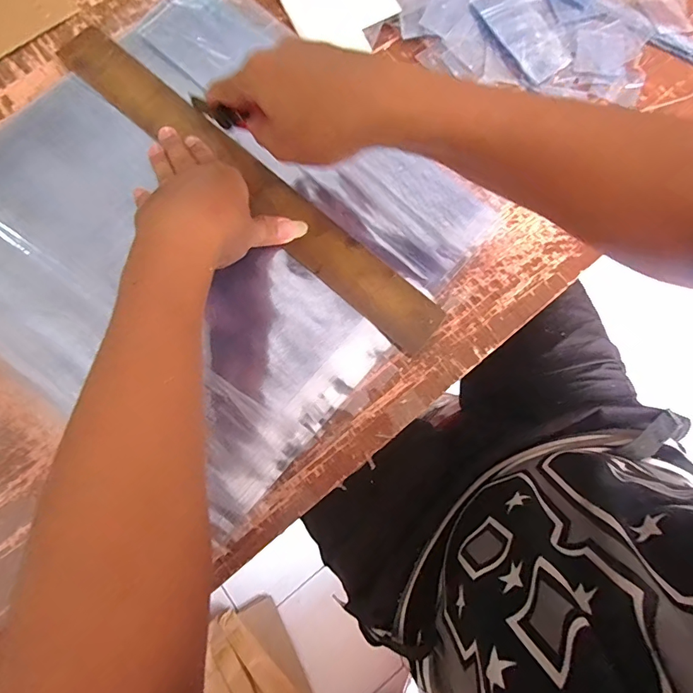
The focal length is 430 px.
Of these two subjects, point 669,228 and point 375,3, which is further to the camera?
point 375,3

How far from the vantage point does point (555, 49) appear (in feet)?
1.414

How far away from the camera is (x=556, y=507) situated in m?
0.341

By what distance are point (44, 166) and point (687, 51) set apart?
638 millimetres

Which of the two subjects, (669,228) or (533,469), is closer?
(669,228)

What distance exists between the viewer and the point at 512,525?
333 millimetres

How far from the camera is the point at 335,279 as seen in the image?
372mm

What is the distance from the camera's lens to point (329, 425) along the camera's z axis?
354 mm

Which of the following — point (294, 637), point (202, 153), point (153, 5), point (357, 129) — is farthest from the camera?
point (294, 637)

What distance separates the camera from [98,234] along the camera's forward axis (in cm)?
37.2

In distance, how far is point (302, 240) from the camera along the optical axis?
1.235 ft

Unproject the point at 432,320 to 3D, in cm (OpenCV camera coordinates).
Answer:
(7.3, -2.2, 36.5)

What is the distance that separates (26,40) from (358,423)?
0.485 metres

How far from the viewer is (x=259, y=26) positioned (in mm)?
423

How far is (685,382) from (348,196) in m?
0.512

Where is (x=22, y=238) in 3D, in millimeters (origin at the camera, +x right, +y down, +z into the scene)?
(-269, -89, 357)

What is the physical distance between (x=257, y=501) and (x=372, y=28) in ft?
1.529

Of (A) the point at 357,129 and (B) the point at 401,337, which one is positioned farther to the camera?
(B) the point at 401,337

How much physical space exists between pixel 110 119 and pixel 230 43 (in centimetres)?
13.6

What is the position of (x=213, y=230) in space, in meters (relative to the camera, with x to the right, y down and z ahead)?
(-0.080, -0.070, 0.259)

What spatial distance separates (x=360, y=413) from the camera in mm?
358

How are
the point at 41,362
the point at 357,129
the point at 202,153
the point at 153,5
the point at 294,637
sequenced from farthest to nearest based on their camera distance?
the point at 294,637 > the point at 153,5 > the point at 202,153 > the point at 41,362 > the point at 357,129

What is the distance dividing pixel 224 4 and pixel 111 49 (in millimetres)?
120
